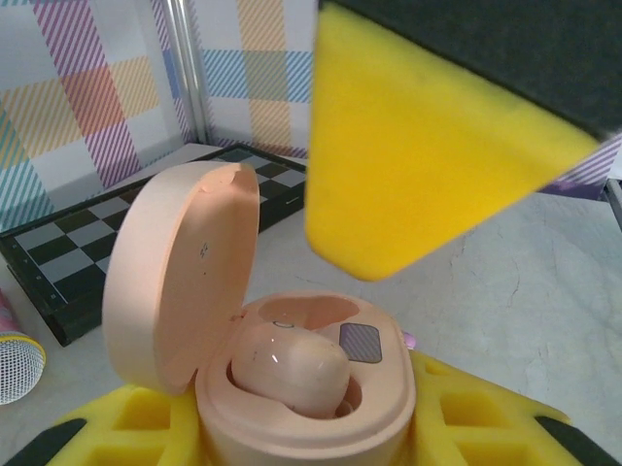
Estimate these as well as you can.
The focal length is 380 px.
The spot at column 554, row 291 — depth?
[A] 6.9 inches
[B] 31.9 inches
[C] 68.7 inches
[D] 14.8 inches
D
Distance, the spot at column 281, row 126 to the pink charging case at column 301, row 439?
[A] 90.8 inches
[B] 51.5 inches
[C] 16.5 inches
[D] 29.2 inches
D
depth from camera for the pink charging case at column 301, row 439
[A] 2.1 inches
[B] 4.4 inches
A
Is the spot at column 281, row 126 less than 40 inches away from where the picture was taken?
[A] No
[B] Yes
B
